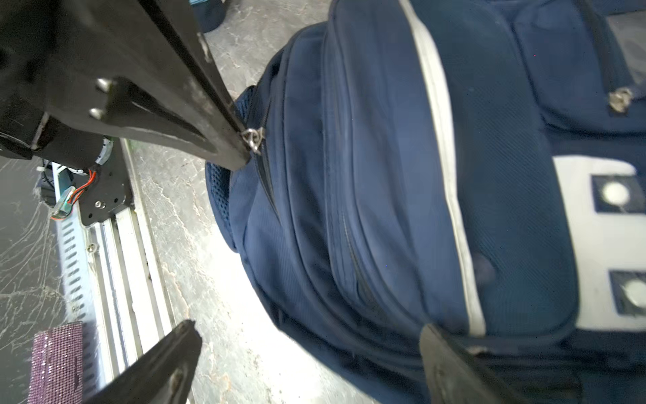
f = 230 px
> Quick one: depth of the surface at <148, 335> (millimeters)?
~258mm
> Could you estimate how far the surface at <141, 215> is from the camera (millimeters)?
~299mm
> Determine whether the surface at <283, 87> is positioned at a distance of less than 300mm from the camera. Return a boolean.
true
> Is the surface at <118, 170> more than 200mm from where the picture was taken? Return a boolean.
true
> Depth reading at the surface at <241, 39> (millimeters)?
~341mm
> Say whether the surface at <221, 58> is located less than 600mm from the camera that shot this. Return a boolean.
true
